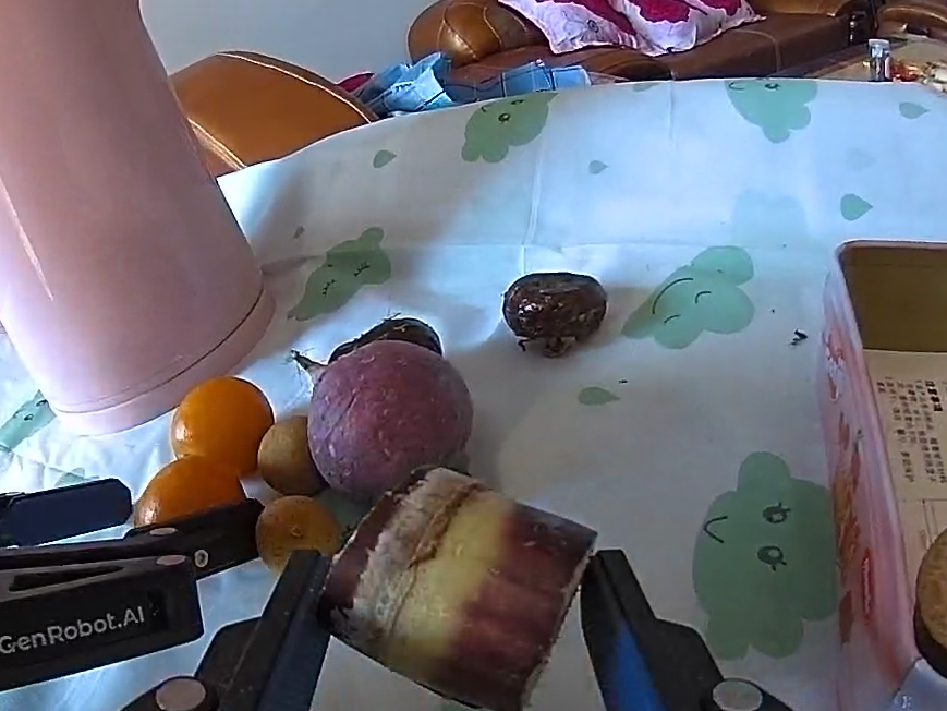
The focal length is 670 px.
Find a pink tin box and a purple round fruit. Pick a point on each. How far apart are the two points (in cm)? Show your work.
Pink tin box: pixel (889, 294), depth: about 18.6 cm
Purple round fruit: pixel (392, 407), depth: about 18.2 cm
Offset in the image plane: about 16.5 cm
Depth offset = 18.6 - 18.2 = 0.4 cm
Straight-line distance = sqrt(offset in the image plane^2 + depth offset^2) = sqrt(16.5^2 + 0.4^2) = 16.5 cm
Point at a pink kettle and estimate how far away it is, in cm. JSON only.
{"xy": [23, 72], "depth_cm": 20.9}
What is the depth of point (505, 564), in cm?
9.8
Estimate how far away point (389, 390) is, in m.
0.183
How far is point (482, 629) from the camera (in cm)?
9.5
